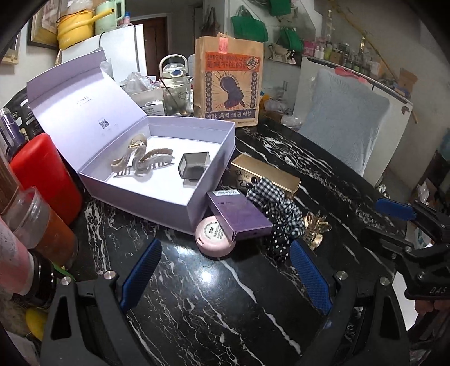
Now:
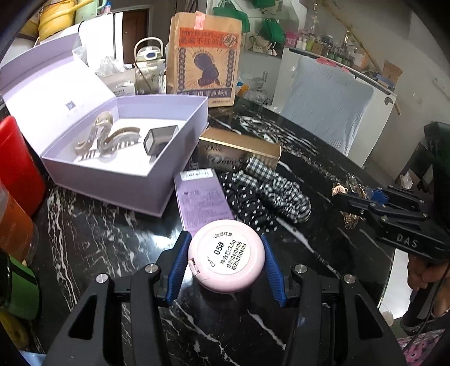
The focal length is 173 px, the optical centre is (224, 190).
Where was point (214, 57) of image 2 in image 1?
[239, 80]
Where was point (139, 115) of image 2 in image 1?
[170, 135]
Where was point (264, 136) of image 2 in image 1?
[286, 158]
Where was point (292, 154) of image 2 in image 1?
[310, 176]
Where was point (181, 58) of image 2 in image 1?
[208, 82]
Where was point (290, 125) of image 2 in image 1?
[309, 146]
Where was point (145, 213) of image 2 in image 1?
[184, 232]
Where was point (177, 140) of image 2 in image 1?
[211, 168]
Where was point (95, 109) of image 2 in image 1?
[128, 128]
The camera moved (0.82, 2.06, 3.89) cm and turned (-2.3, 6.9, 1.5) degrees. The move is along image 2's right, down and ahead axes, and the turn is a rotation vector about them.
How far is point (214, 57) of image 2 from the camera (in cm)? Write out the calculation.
Match in image 1: (239, 80)
Lens distortion: too large to triangulate
Depth by eye ≈ 29.7 cm
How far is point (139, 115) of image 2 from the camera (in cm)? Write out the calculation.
Match in image 1: (170, 135)
Lens distortion: too large to triangulate
Depth by eye ≈ 32.1 cm
